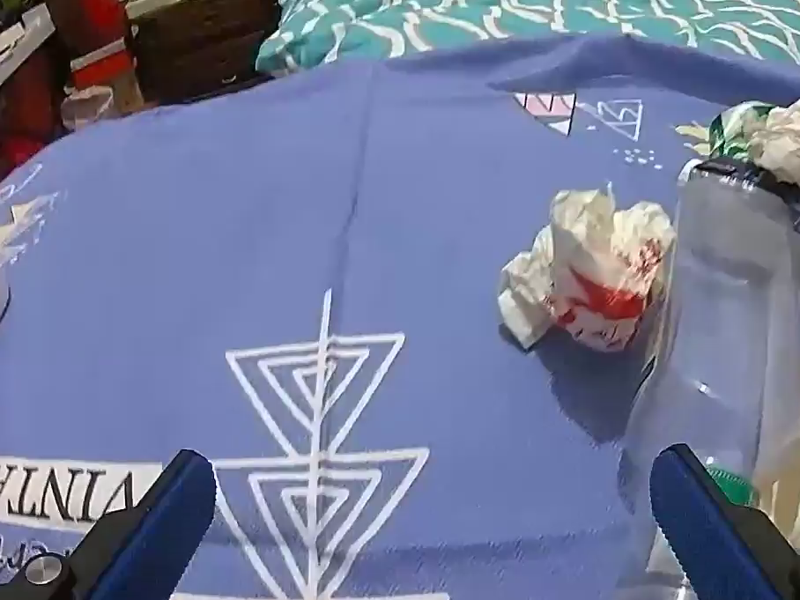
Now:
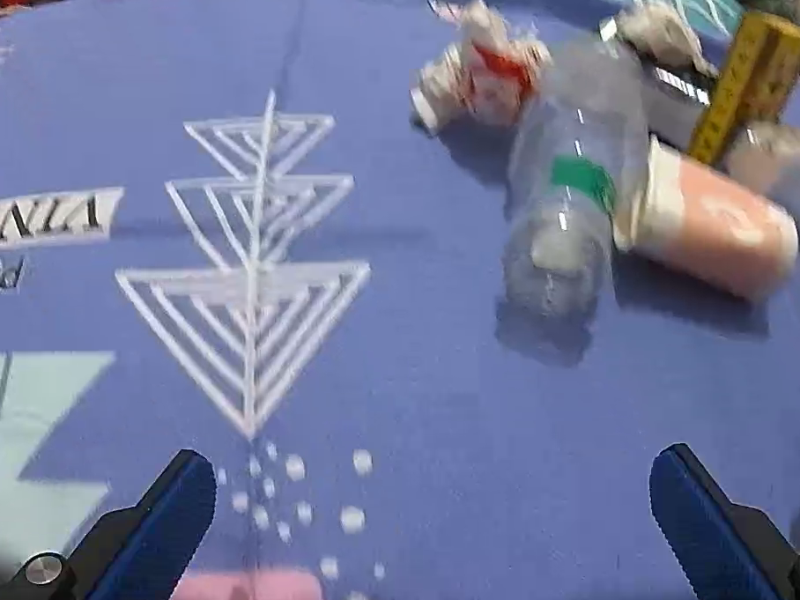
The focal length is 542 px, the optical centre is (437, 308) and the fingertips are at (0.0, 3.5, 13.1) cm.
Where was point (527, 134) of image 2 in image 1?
[644, 400]
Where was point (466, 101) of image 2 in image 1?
[566, 321]
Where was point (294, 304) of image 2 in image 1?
out of view
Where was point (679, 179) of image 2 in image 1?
out of view
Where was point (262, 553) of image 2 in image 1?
out of view
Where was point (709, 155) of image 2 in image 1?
out of view
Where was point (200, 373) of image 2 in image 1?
out of view
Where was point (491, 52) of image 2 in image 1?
[595, 283]
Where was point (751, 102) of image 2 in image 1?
out of view
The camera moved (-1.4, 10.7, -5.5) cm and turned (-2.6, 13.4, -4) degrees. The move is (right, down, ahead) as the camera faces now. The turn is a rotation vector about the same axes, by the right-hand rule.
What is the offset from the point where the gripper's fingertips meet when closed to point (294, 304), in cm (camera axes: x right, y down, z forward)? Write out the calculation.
Match in image 1: out of view, so can't triangulate
Depth ≈ 20.4 cm
Right of the camera = (x - centre x) · depth / focal length = (294 - 437) · 20.4 / 542 = -5.4 cm
Down from the camera = (y - centre y) · depth / focal length = (304 - 308) · 20.4 / 542 = -0.2 cm
From the fingertips = (right, down, depth) - fingertips = (-5.4, -0.2, 20.4) - (0.0, 3.5, 13.1) = (-5.4, -3.7, 7.3) cm
Between the fingers? no
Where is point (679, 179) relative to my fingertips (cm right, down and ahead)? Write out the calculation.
Match in image 1: out of view, so can't triangulate
Depth ≈ 22.9 cm
Right of the camera ≈ 11.3 cm
Down from the camera ≈ -6.0 cm
From the fingertips = (right, down, depth) - fingertips = (11.3, -6.0, 22.9) - (0.0, 3.5, 13.1) = (11.3, -9.5, 9.8) cm
Between the fingers? no
